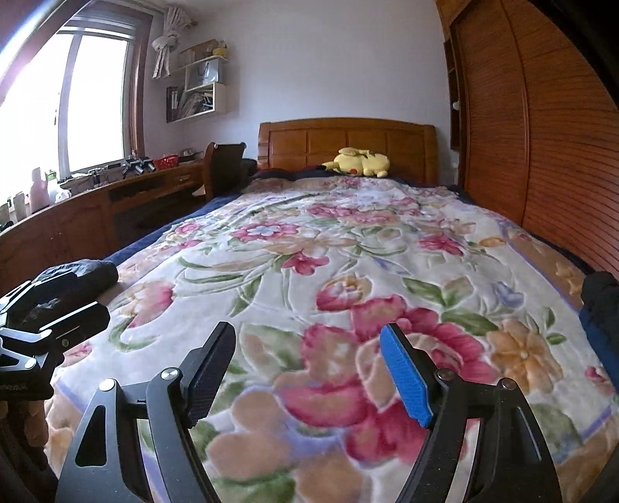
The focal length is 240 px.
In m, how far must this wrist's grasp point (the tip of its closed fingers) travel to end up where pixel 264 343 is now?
0.218

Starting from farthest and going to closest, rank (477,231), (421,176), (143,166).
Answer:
(421,176), (143,166), (477,231)

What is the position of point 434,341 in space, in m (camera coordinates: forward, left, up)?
(0.300, -0.183, -0.113)

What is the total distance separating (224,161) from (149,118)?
102.1 cm

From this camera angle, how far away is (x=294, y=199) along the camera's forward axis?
1.179m

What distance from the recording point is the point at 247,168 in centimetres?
175.1

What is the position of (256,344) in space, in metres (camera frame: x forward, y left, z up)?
(0.322, 0.070, -0.115)

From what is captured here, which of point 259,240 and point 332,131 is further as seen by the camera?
point 332,131

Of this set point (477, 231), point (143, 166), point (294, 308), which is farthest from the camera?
point (143, 166)

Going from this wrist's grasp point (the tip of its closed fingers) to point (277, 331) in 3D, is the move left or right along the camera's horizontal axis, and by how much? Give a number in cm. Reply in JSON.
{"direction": "left", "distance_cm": 4.3}

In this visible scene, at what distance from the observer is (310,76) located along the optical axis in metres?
1.542

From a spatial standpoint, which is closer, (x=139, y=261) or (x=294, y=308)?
(x=294, y=308)

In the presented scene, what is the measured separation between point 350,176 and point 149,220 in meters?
1.365

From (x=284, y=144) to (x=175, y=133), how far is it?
111.2 cm

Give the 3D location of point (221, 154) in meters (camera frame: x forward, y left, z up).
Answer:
(1.305, 0.511, 0.651)

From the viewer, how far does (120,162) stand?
1288 millimetres

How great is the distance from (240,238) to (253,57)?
6.239 feet

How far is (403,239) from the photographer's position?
661 millimetres

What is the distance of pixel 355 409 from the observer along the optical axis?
0.223 meters

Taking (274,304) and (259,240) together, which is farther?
(259,240)

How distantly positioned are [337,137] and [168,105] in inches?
61.47

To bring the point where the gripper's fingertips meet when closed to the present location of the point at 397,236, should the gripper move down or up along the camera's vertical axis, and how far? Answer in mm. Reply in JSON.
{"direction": "up", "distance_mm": 113}

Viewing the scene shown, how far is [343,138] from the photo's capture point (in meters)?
1.648

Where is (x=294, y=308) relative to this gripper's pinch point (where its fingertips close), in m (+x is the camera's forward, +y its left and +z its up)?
(0.269, 0.021, -0.040)

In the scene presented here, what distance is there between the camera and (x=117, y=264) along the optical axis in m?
0.572

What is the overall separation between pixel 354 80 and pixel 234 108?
1043 mm

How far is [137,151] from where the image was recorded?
1.443 metres
